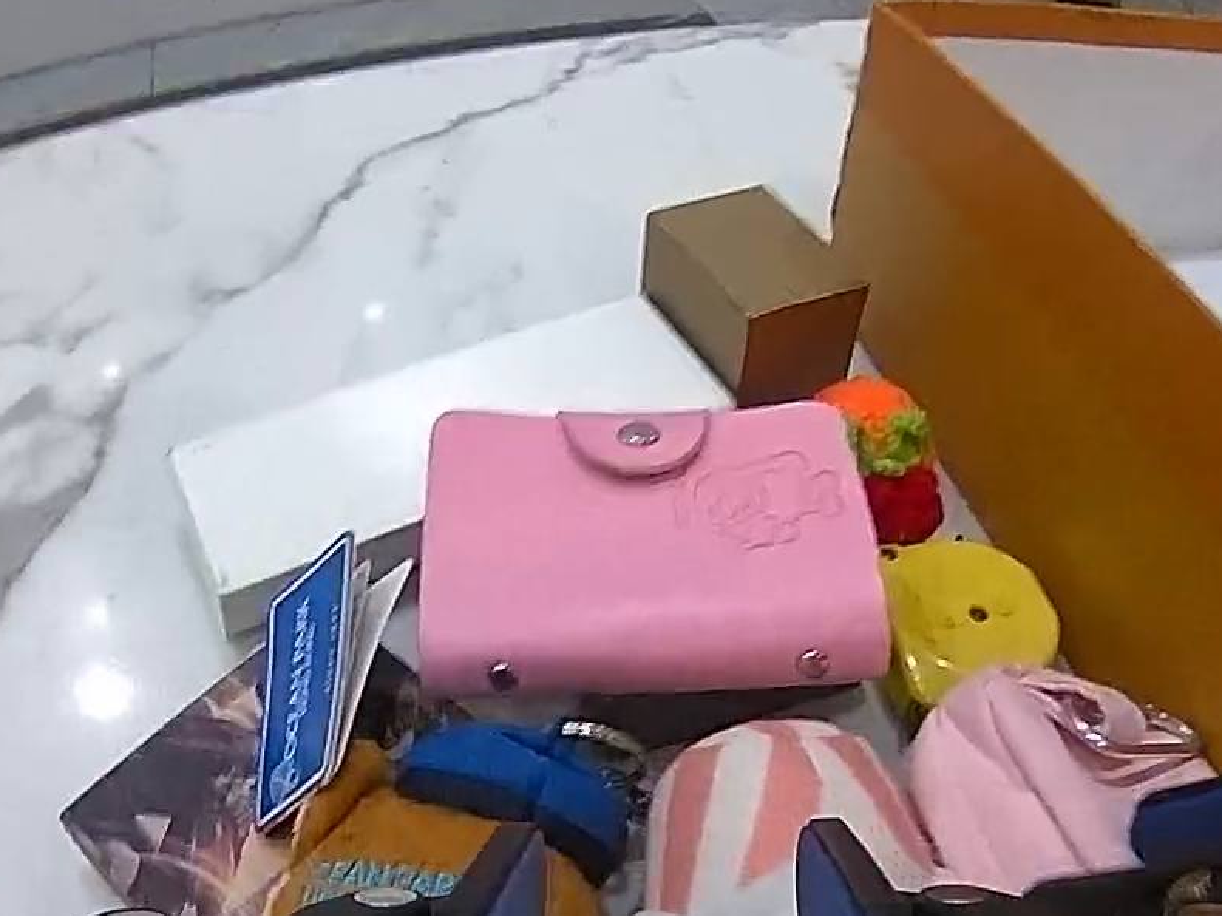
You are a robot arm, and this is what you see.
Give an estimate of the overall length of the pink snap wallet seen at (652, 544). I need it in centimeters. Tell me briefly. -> close to 9.9 cm
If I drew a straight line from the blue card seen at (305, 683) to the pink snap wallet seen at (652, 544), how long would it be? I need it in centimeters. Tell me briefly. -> Best guess: 8.0 cm.
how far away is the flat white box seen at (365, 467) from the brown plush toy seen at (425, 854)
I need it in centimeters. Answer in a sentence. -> That's roughly 13.1 cm.
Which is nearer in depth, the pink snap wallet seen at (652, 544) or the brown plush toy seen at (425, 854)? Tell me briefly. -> The brown plush toy, it seems.
